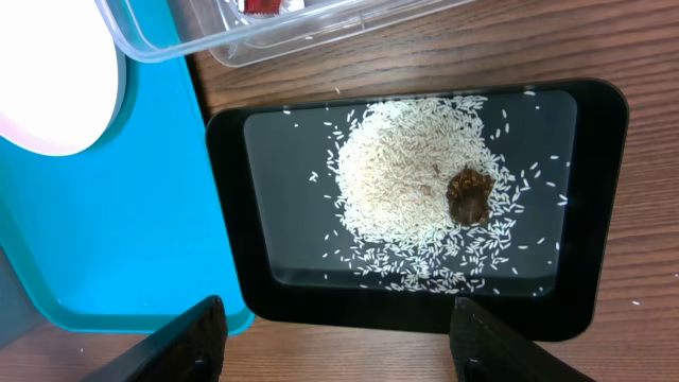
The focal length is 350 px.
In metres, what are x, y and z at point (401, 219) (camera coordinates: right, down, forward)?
(0.053, 0.024, 0.281)

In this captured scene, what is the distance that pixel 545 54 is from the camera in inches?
8.77

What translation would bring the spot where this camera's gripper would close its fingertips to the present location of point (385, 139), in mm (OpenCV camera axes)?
(37, -73, 167)

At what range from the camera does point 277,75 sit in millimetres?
267

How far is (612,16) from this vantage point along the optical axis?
0.684 ft

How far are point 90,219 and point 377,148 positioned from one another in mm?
315

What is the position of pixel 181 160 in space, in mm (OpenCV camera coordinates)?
(-140, -26, 312)

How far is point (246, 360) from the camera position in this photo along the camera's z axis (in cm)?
38.9

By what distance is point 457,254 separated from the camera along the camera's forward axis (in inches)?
11.14

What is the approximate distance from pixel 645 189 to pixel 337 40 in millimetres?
240

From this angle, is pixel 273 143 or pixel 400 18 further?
pixel 273 143

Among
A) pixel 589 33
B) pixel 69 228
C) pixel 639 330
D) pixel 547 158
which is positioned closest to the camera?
pixel 589 33

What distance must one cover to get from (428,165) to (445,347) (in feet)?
0.593

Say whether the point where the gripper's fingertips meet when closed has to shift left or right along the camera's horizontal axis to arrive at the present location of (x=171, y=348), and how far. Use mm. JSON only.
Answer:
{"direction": "left", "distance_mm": 32}

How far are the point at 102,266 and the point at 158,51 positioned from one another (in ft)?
1.029

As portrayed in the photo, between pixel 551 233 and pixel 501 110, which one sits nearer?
pixel 501 110

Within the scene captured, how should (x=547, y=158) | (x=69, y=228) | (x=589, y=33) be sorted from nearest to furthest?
(x=589, y=33) → (x=547, y=158) → (x=69, y=228)

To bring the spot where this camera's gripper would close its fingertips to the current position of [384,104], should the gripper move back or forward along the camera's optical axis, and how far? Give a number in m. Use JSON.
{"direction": "forward", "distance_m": 0.159}

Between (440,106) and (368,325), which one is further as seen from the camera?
(368,325)

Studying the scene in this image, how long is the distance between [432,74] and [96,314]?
18.32 inches

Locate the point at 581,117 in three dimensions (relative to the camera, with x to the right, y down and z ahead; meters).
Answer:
(0.163, -0.048, 0.226)

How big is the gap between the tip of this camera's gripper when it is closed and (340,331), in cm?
27.1

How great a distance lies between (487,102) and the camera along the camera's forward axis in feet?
0.779

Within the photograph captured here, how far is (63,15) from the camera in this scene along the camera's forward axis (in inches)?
11.17

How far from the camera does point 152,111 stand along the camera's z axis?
0.987 ft

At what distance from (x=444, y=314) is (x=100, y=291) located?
38.5 centimetres

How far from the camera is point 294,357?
1.216ft
